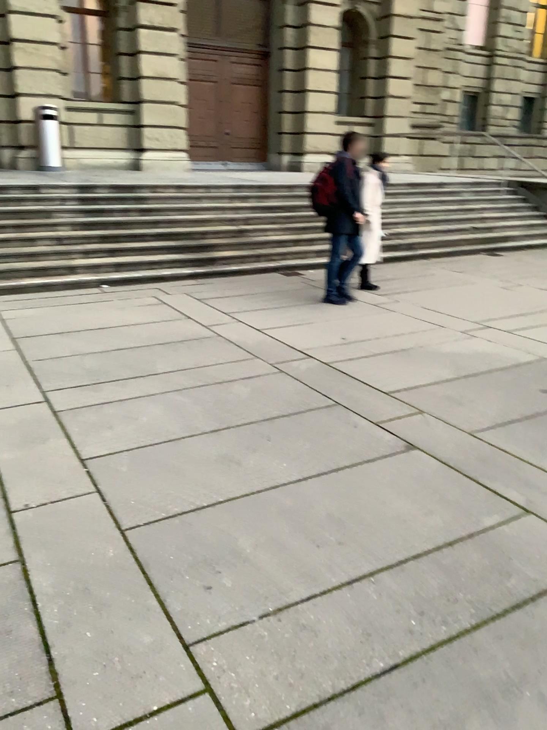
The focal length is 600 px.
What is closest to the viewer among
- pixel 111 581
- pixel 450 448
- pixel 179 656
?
pixel 179 656

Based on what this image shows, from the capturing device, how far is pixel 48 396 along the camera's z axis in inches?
158

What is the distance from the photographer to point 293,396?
4.07 metres

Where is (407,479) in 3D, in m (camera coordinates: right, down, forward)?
(0.68, 0.61, 3.02)

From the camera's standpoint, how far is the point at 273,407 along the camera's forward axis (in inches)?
153

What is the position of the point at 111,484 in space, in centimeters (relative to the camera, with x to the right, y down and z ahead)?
(-78, 62, 292)

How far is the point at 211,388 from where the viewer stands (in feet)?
13.7

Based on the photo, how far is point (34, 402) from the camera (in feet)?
12.9

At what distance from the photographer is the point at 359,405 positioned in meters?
3.95

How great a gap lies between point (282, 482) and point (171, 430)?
2.80 feet

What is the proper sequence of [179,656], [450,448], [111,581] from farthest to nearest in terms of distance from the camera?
[450,448], [111,581], [179,656]

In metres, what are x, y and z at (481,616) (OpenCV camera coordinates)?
(0.73, 0.90, 2.11)

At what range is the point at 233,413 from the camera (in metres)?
3.77

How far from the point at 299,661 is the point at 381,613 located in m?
0.37

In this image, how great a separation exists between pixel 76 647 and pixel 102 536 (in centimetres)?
62

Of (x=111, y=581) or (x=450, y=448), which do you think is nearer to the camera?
(x=111, y=581)

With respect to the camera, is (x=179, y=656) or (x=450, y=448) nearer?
(x=179, y=656)

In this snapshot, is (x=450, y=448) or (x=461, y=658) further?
(x=450, y=448)

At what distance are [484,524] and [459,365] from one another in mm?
2259

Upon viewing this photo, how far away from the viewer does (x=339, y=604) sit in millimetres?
2156

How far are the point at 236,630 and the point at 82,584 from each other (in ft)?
2.03

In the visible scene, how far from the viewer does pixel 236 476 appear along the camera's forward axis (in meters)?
3.03

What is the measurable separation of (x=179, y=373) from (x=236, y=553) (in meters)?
2.19
